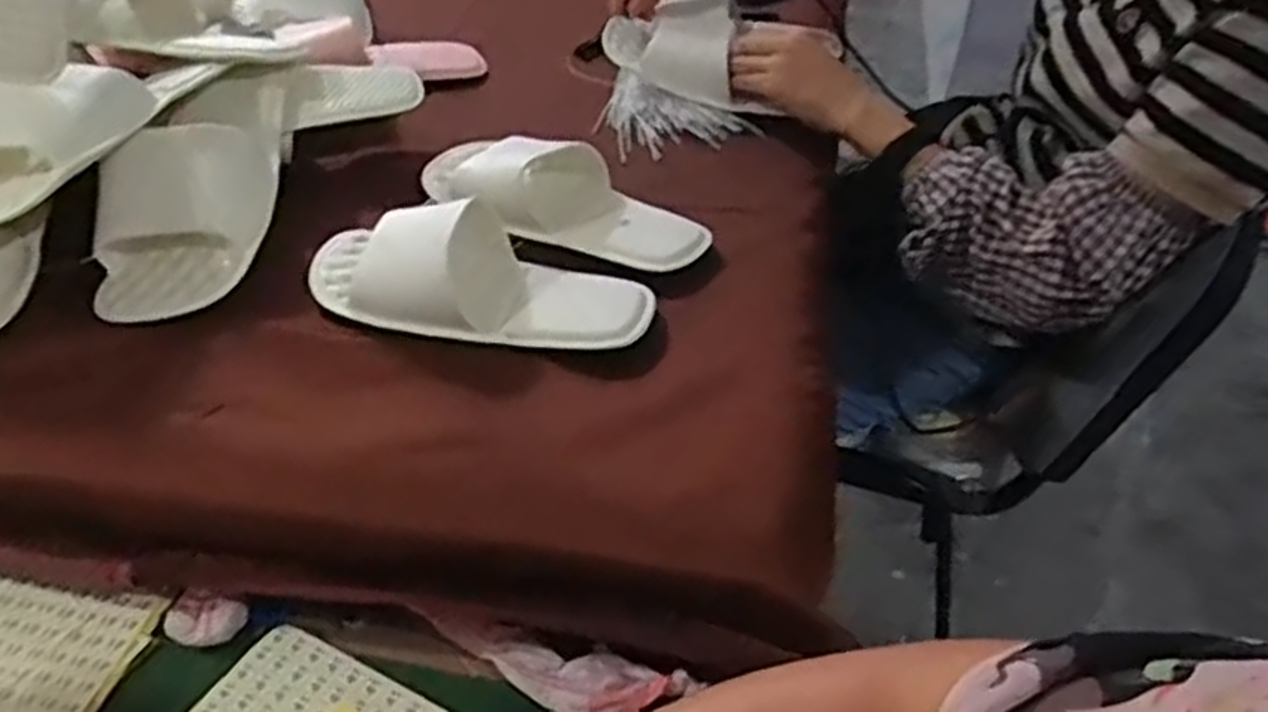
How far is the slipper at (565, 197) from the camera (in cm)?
72.9
